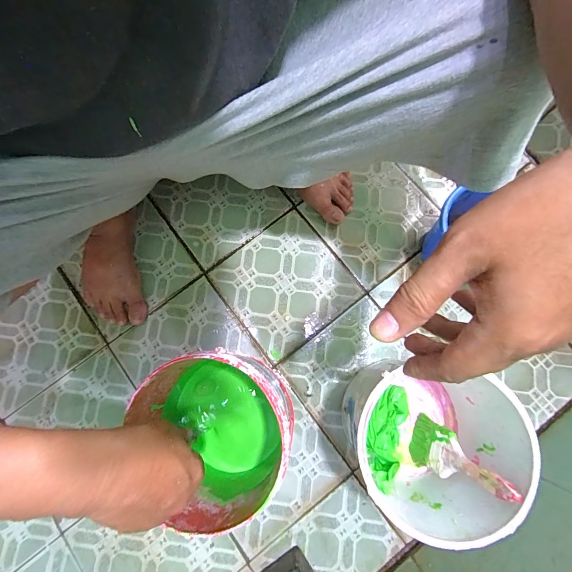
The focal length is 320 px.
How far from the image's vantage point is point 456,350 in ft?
0.56

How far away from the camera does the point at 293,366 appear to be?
1.773 ft

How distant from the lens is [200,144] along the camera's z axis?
0.31 meters

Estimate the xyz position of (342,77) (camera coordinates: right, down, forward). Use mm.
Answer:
(44, -163, 252)

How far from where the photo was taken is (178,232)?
0.59m

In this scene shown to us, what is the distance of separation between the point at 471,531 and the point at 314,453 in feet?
0.76

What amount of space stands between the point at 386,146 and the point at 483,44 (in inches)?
4.00

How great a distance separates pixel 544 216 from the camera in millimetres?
126

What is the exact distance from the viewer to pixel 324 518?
49.5 centimetres

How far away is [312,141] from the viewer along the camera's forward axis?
0.32m

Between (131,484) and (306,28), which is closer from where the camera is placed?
(131,484)

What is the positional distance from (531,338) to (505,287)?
0.086 feet

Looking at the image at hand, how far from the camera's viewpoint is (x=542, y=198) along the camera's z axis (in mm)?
127

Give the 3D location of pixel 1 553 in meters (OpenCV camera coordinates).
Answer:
(-0.442, 0.415, 0.501)

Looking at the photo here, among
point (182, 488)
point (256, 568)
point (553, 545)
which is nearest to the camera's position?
point (182, 488)

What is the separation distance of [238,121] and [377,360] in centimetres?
41.7

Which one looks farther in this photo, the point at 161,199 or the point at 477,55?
the point at 161,199

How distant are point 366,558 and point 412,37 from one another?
0.64m

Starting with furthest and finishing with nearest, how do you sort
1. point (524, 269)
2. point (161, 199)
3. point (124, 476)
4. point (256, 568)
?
point (161, 199) > point (256, 568) > point (124, 476) > point (524, 269)

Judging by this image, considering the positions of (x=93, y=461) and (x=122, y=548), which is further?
(x=122, y=548)

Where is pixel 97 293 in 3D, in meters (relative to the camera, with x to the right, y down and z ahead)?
(-0.321, 0.013, 0.549)

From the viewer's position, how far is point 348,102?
0.27 meters

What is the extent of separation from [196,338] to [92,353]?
18.0cm
